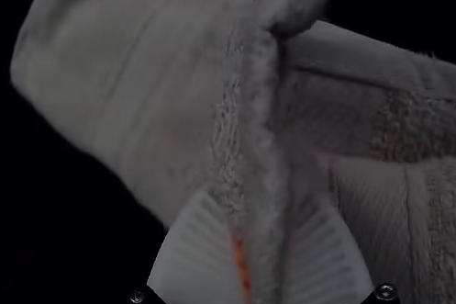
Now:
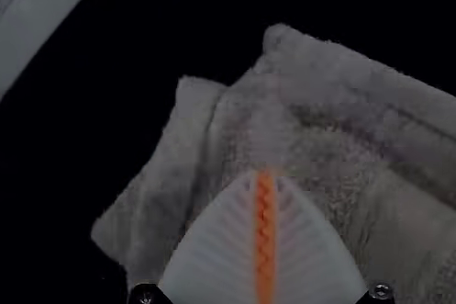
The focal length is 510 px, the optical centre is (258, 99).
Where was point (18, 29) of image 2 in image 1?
out of view
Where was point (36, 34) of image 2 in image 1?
out of view
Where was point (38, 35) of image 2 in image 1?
out of view
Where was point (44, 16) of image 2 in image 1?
out of view
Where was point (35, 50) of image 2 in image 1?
out of view
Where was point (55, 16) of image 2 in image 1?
out of view
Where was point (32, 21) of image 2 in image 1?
out of view
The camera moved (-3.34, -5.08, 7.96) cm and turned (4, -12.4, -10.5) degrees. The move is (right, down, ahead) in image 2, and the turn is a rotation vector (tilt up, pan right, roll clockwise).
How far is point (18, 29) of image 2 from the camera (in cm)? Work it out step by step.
Match in image 1: out of view, so can't triangulate
Depth by eye ≈ 49.3 cm
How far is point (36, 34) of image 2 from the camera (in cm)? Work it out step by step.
Match in image 1: out of view, so can't triangulate
Depth by eye ≈ 45.1 cm
